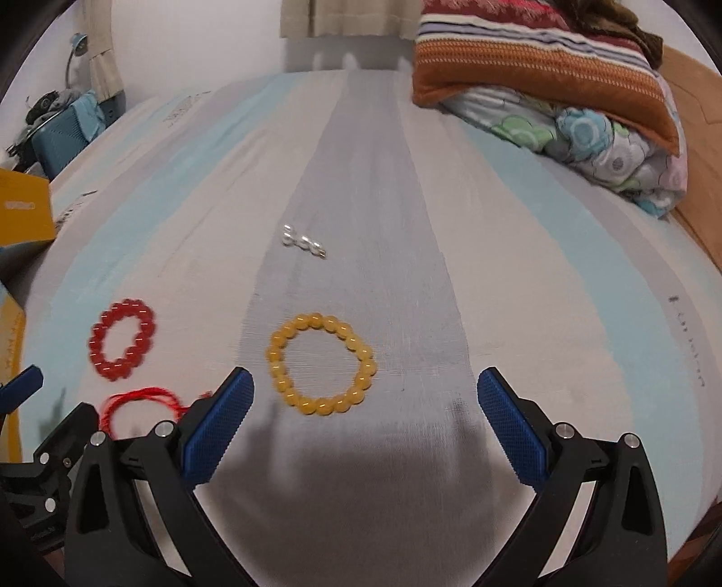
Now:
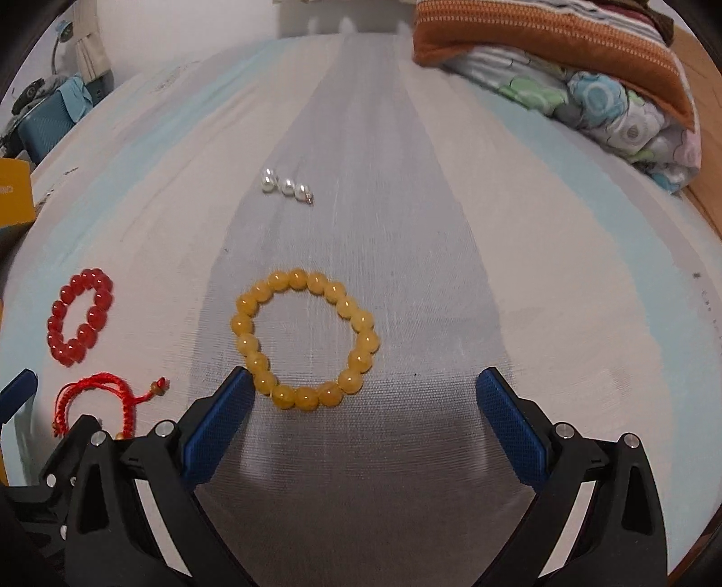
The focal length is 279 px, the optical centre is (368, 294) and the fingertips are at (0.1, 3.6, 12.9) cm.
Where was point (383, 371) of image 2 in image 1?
[379, 388]
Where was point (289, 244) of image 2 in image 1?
[308, 292]
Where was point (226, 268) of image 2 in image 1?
[258, 309]
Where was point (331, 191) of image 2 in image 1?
[340, 247]
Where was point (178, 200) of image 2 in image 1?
[209, 245]
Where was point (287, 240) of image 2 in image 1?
[306, 289]
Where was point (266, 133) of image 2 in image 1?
[281, 185]
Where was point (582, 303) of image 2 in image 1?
[545, 336]
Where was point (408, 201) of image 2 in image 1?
[401, 256]
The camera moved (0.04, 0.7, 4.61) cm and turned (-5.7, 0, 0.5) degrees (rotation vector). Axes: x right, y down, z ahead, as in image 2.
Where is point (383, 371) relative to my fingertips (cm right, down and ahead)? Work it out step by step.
In image 1: (379, 388)
Lens distortion: too large to triangulate
Depth by eye ≈ 11.3 cm
Right of the camera = (x − centre x) × depth / focal length = (383 − 368) × 11.3 / 279 = 0.6 cm
Down from the camera = (y − centre y) × depth / focal length = (371 − 294) × 11.3 / 279 = 3.1 cm
From the fingertips = (right, down, depth) − fingertips = (0.6, 3.1, 11.3) − (0.1, 3.6, 12.9) = (0.5, -0.5, -1.6) cm
Between the fingers? yes
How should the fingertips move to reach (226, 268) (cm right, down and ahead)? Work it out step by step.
In image 1: (258, 309)
Lens distortion: too large to triangulate
Depth by eye ≈ 13.5 cm
Right of the camera ≈ -7.6 cm
Down from the camera ≈ -1.4 cm
From the fingertips = (right, down, depth) − fingertips = (-7.6, -1.4, 13.5) − (0.1, 3.6, 12.9) = (-7.7, -5.0, 0.6) cm
Between the fingers? no
